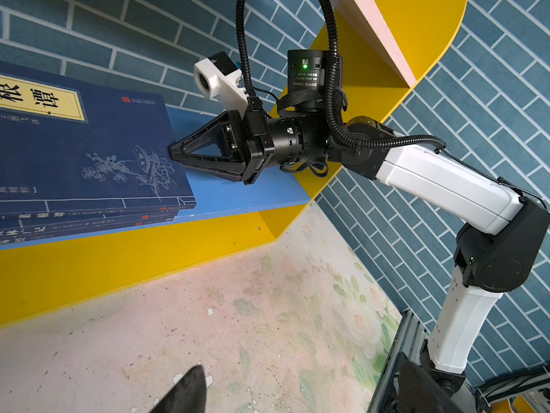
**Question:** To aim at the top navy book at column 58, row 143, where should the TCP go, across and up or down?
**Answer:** Left: 20 cm, up: 5 cm

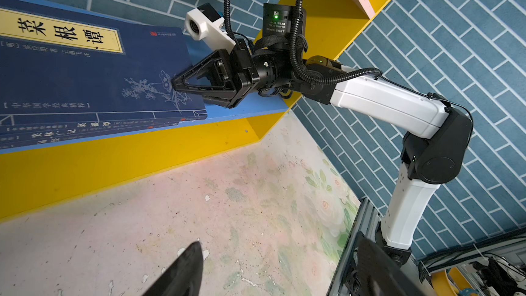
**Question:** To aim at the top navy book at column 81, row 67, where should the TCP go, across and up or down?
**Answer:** Left: 20 cm, up: 5 cm

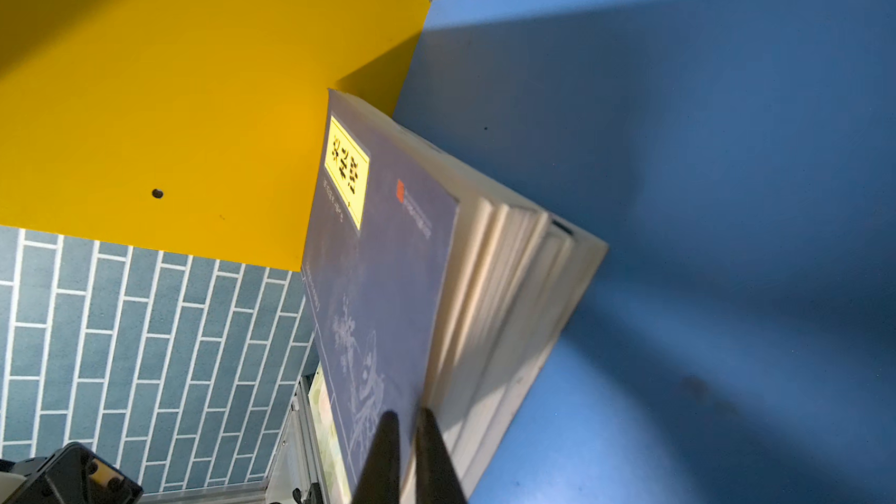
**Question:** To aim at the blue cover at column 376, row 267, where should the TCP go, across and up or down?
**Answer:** Left: 1 cm, up: 2 cm

